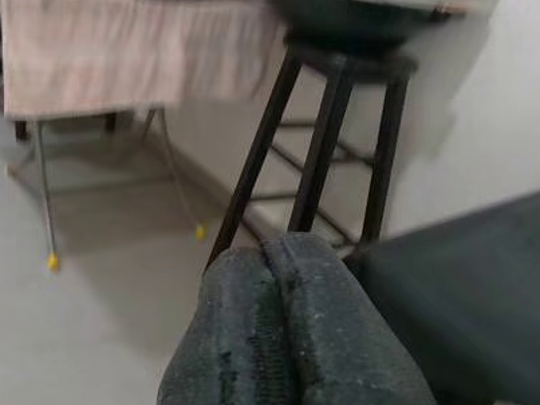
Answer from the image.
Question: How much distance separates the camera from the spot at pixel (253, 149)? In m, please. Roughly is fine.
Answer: Approximately 1.14 m

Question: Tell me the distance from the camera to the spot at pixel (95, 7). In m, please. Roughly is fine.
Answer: Approximately 0.93 m

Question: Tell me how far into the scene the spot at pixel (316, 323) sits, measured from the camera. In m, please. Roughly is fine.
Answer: Approximately 0.07 m

